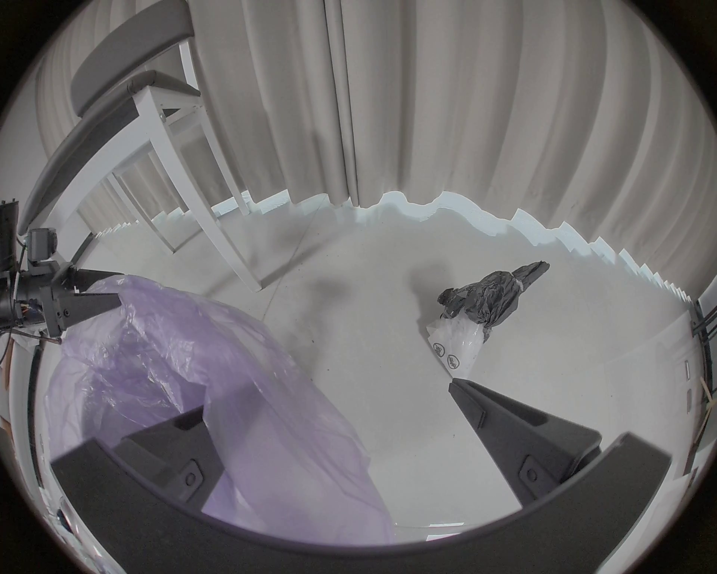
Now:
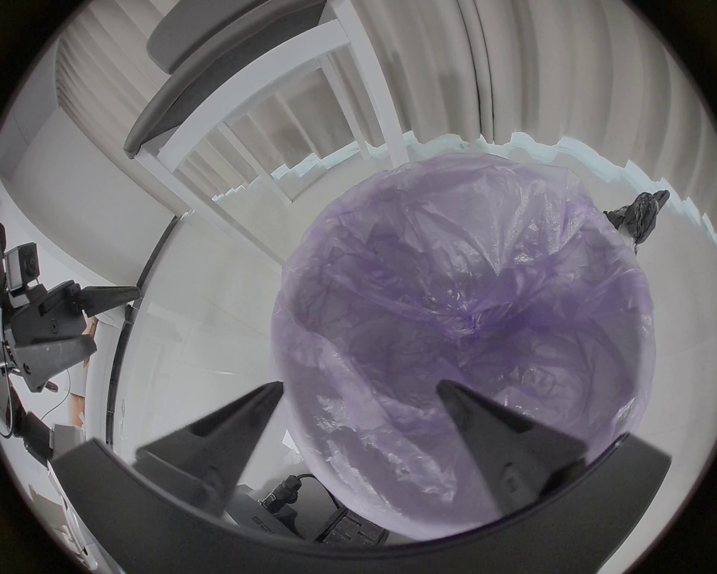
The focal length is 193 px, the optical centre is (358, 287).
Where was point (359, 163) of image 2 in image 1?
[238, 218]
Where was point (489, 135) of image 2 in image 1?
[354, 199]
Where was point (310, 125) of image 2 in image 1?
[200, 174]
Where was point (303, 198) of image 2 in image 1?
[182, 250]
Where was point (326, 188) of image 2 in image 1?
[202, 243]
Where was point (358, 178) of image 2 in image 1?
[229, 237]
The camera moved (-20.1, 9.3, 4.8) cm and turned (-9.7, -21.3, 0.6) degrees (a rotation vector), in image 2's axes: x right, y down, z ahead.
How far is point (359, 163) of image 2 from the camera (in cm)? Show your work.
In image 1: (238, 218)
Lens distortion: too large to triangulate
Depth ≈ 63.6 cm
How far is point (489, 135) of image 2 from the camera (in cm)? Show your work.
In image 1: (354, 199)
Lens distortion: too large to triangulate
Depth ≈ 38.3 cm
